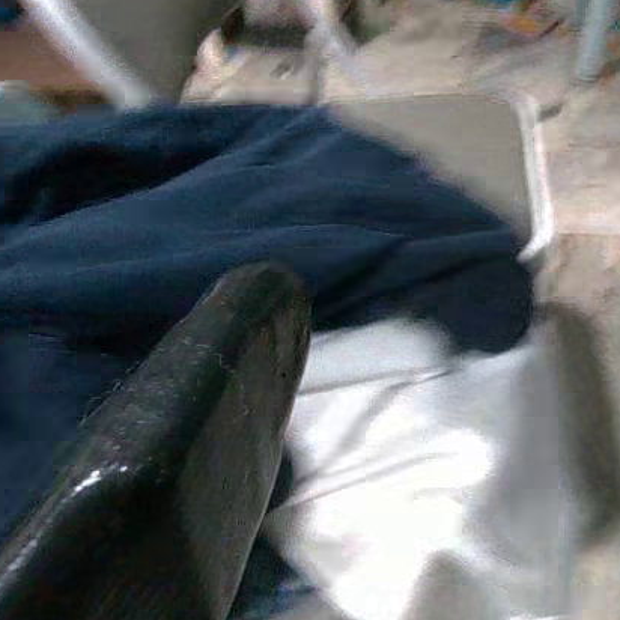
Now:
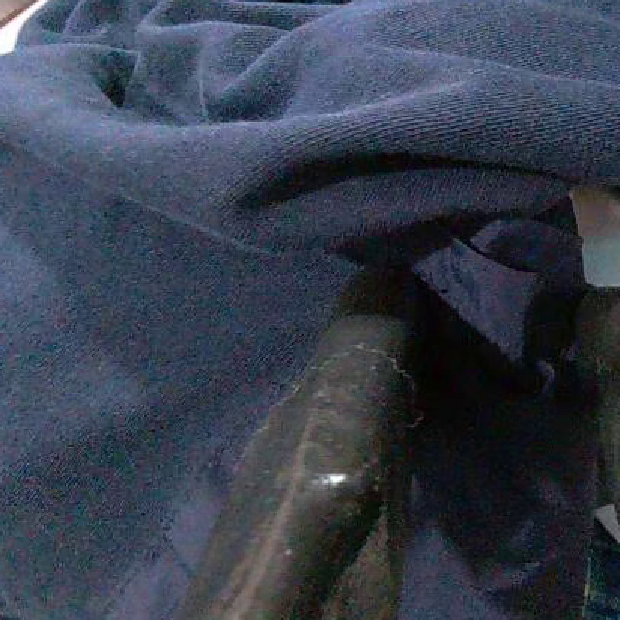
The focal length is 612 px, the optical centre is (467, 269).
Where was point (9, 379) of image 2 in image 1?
out of view
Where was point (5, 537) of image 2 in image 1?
out of view
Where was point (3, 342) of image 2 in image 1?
out of view
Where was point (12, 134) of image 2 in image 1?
out of view
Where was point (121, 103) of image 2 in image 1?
out of view
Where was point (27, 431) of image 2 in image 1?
out of view
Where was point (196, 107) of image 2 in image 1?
out of view
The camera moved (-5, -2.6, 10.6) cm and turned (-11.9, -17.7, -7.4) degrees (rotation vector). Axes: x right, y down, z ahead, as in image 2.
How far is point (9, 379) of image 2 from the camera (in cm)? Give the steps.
Same point in image 1: out of view, so can't triangulate
Depth ≈ 11.3 cm
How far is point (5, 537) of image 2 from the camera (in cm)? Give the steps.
Same point in image 1: out of view, so can't triangulate
Depth ≈ 10.7 cm
